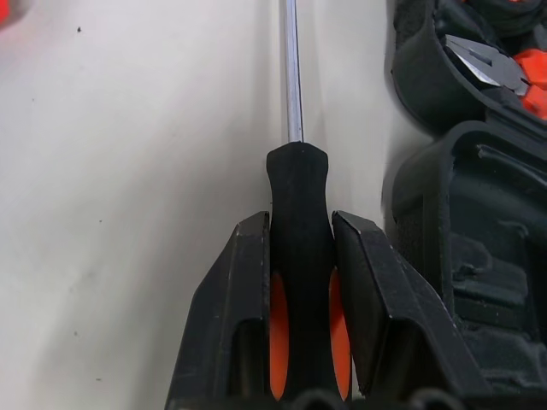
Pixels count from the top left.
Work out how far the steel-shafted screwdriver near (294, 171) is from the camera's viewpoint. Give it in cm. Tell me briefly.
From where the picture was taken, the steel-shafted screwdriver near (294, 171) is about 9.6 cm away.
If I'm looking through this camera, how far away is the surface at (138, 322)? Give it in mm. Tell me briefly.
Relative to the camera, the surface at (138, 322) sits at a depth of 88 mm.
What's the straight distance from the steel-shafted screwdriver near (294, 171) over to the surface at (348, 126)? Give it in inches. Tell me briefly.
From the steel-shafted screwdriver near (294, 171) to the surface at (348, 126) it is 1.8 in.
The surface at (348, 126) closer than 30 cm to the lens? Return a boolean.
true
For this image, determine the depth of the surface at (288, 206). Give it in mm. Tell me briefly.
Relative to the camera, the surface at (288, 206) sits at a depth of 92 mm.
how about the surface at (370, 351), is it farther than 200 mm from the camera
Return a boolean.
false
